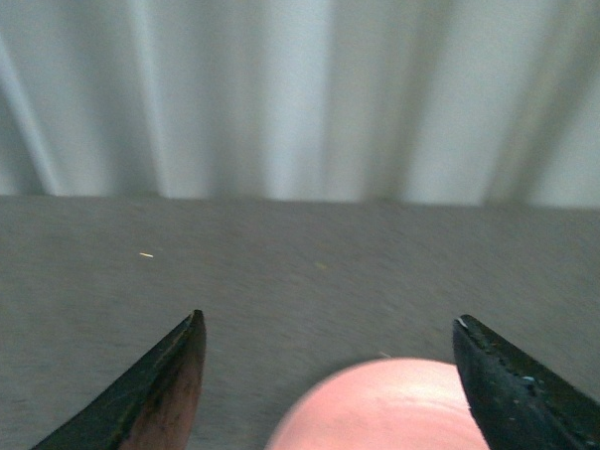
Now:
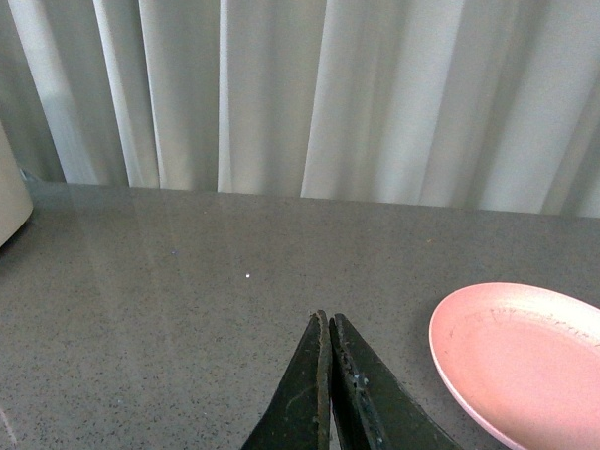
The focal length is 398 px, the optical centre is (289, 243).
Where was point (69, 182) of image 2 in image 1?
out of view
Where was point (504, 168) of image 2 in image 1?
[430, 148]
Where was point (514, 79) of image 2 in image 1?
[436, 19]
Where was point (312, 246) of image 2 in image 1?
[151, 287]
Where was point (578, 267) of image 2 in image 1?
[520, 298]
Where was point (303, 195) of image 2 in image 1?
[167, 194]
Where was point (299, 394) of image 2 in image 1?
on the gripper
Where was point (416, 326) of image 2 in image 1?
[264, 442]
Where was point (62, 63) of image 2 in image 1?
out of view
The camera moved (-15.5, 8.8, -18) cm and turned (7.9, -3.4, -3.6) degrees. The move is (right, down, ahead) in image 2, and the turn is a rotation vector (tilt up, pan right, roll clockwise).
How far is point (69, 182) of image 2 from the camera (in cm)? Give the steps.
In image 1: out of view, so can't triangulate
Depth ≈ 78.0 cm
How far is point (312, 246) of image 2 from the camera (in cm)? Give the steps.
In image 1: (151, 287)
Lens distortion: small
Corrected for the turn = (151, 287) rotated by (-7.9, 3.4, 3.6) degrees = (170, 334)
Parallax in x = 170 − 312 = -142 px
Pixels from centre = 170 − 289 = -119 px
Depth = (focal length × move right − pixels from centre × move ahead) ÷ parallax = (398 × (-15.5) − (-119) × (-18)) ÷ (-142) = (-6169 − 2142) ÷ (-142) = -8311 ÷ (-142) = 58.5 cm
